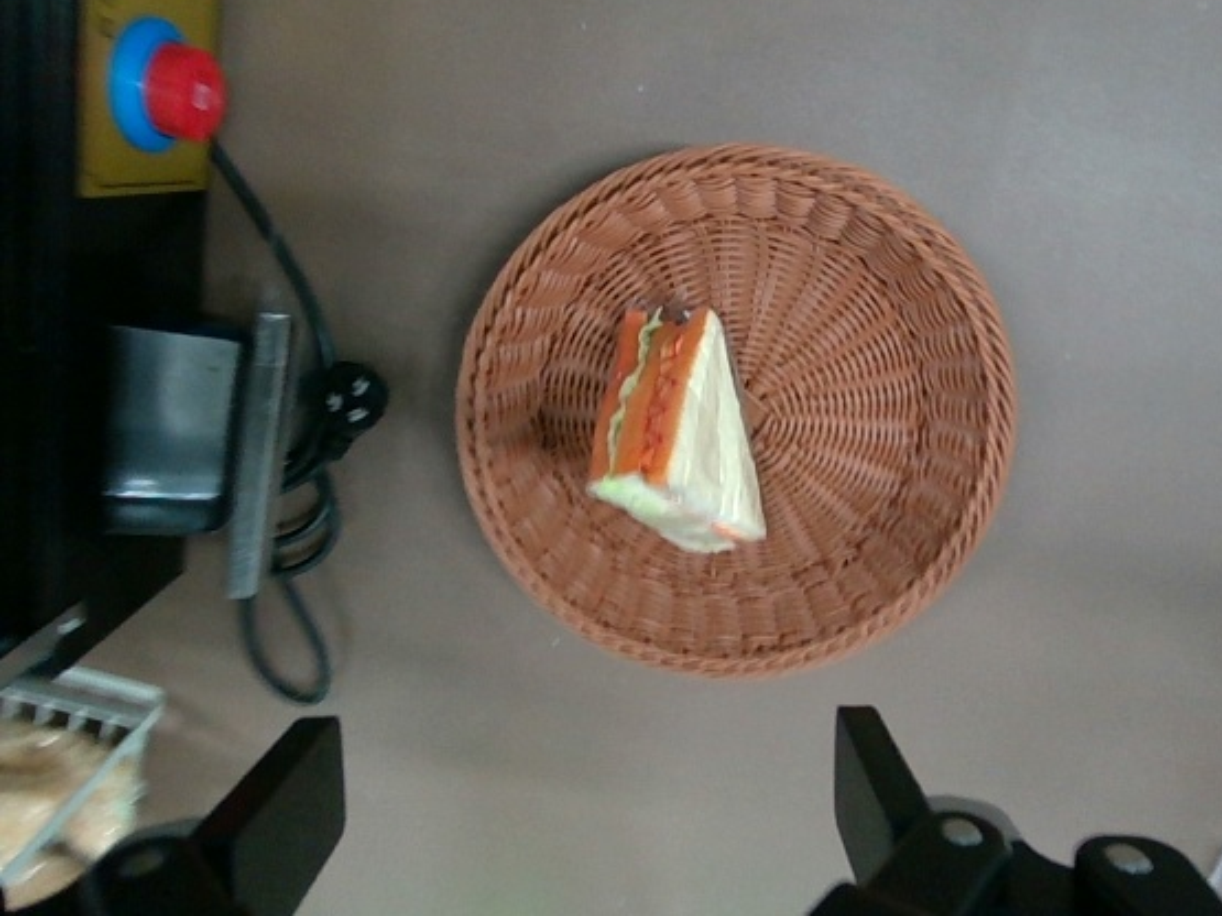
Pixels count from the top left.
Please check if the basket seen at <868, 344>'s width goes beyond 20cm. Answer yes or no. yes
